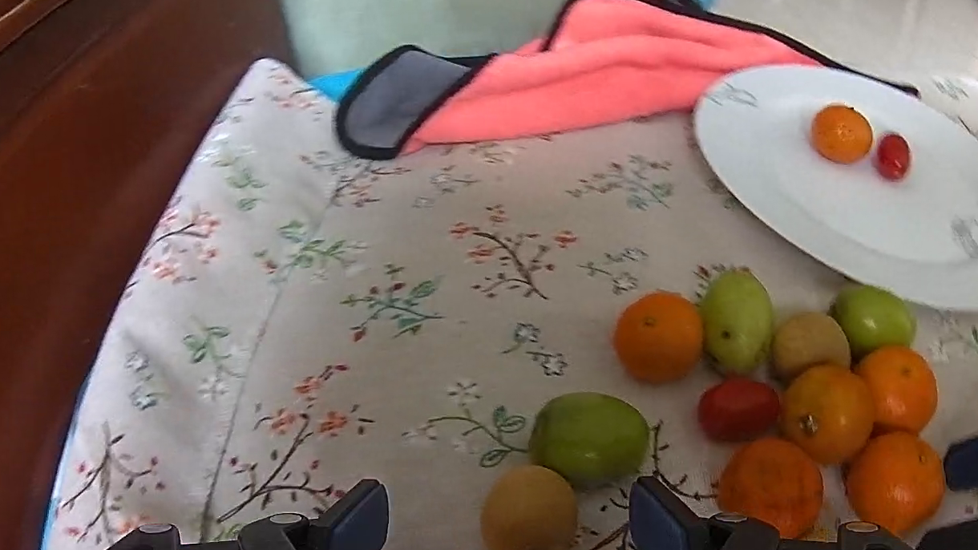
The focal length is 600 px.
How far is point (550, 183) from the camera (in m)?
0.28
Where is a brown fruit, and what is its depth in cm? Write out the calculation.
Pixel: (529, 519)
Edges: (480, 517), (577, 524)
Apparent span = √((577 - 480)² + (524 - 517)²) = 97 px
Real span ≈ 2.6 cm
Distance from the camera = focal length · real span / apparent span = 600 · 2.6 / 97 = 16.1 cm
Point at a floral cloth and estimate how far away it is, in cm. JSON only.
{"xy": [367, 306], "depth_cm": 23.2}
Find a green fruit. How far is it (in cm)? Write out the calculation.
Pixel: (589, 438)
Edges: (537, 413), (641, 465)
Apparent span = √((641 - 537)² + (465 - 413)²) = 116 px
Real span ≈ 3.4 cm
Distance from the camera = focal length · real span / apparent span = 600 · 3.4 / 116 = 17.6 cm
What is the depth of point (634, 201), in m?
0.27
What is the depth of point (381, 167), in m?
0.30
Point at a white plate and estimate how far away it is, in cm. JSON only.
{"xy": [792, 194], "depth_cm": 25.2}
